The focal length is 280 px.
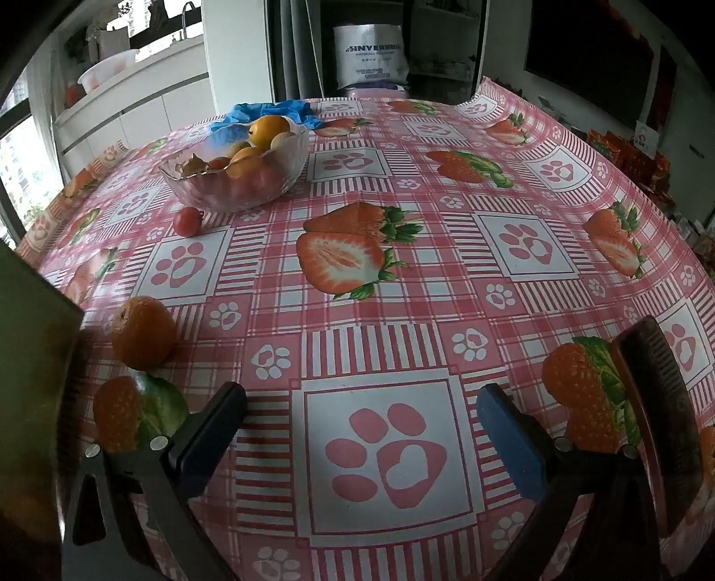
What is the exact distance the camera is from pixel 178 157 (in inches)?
6.98

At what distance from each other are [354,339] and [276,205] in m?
0.131

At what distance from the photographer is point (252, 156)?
151 millimetres

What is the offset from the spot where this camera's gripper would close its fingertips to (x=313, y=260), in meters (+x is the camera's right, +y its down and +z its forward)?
(-0.028, -0.061, 0.030)

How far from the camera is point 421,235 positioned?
0.175 m

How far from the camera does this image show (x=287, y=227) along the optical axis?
18.0 centimetres

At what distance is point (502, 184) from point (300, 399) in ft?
0.851

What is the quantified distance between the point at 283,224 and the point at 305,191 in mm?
45

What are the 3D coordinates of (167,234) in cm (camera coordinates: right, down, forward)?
(-16.1, -5.9, 18.4)

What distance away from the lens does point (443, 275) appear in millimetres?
155

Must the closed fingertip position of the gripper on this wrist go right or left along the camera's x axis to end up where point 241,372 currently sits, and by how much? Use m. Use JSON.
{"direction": "left", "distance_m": 0.056}

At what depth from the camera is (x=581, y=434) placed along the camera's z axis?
95mm

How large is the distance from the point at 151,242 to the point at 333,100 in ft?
1.333

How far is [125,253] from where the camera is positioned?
0.174 meters

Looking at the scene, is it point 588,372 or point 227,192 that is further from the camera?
point 227,192

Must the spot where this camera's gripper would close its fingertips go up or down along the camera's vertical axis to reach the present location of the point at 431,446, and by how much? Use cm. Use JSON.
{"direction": "down", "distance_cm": 2.2}

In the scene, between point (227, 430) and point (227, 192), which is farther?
point (227, 192)

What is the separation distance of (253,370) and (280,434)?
0.110ft

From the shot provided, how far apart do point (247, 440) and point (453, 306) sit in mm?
120

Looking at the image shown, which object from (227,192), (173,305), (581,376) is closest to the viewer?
(581,376)

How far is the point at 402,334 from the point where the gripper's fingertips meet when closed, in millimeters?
29

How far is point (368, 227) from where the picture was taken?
17.8 cm

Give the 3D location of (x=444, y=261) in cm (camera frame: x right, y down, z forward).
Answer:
(5.1, -2.7, 16.1)

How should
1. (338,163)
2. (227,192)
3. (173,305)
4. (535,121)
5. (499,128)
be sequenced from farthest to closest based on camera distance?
(499,128) > (535,121) > (338,163) > (227,192) > (173,305)

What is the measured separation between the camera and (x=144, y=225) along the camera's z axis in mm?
196

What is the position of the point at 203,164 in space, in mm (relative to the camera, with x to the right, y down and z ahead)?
(-132, -118, 181)

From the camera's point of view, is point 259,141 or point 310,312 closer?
point 310,312
